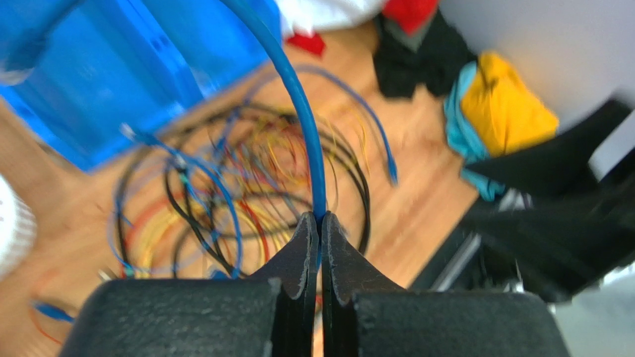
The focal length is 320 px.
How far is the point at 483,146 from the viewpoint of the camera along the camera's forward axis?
1.699ft

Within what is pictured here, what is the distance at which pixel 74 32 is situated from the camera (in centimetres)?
41.1

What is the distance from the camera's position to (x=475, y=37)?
1.920 ft

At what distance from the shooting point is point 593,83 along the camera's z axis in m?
0.512

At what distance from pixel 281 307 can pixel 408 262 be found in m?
0.473

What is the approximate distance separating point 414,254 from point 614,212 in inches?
12.80

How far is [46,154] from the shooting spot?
40.4cm

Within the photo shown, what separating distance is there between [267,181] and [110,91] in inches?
9.39

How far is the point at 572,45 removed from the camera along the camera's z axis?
0.495m

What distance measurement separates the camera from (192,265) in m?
0.410

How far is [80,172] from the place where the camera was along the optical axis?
0.408 meters

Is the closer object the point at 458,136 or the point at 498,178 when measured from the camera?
the point at 498,178

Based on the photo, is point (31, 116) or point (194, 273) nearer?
point (31, 116)

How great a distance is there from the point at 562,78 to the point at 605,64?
0.060 m

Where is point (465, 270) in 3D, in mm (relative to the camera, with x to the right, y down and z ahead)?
(220, 137, 492)

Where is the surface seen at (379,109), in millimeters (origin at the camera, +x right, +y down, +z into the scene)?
(97, -120, 539)

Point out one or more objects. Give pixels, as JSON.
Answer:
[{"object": "cables", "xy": [245, 201]}, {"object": "blue cable", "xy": [301, 112]}]

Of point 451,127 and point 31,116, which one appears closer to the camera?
point 31,116
